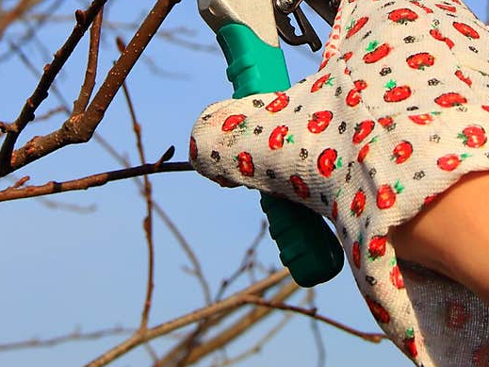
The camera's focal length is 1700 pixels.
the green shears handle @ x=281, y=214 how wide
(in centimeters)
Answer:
2.1 centimeters
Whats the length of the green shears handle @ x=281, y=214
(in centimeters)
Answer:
10.0 centimeters
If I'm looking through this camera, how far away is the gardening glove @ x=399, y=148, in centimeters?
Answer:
55.0 centimeters
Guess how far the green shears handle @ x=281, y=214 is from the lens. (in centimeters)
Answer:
62.4 centimeters
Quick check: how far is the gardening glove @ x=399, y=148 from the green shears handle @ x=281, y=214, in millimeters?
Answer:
89 millimeters
